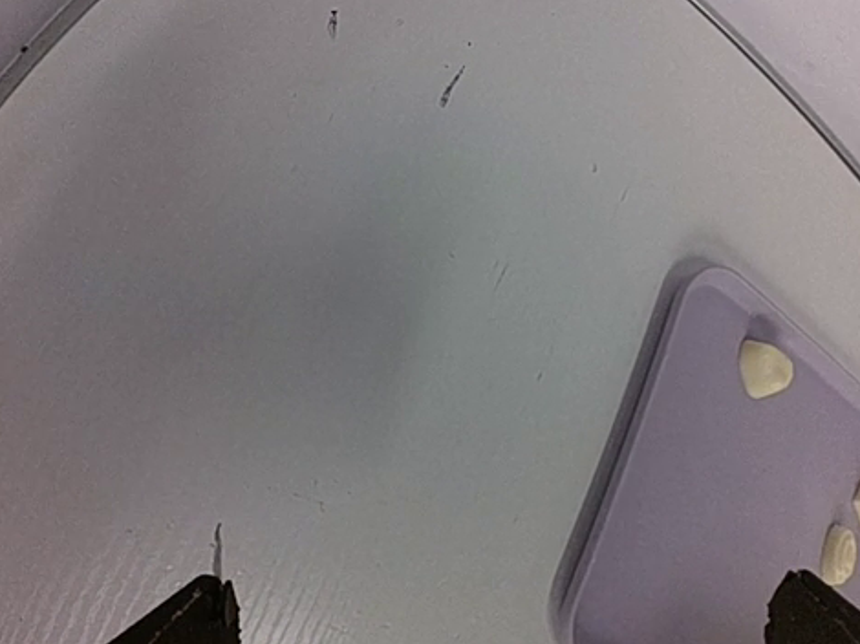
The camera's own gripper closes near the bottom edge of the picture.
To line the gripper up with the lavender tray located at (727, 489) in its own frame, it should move 12 cm right and 13 cm down.
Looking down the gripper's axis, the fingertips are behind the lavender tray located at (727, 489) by 17 cm.
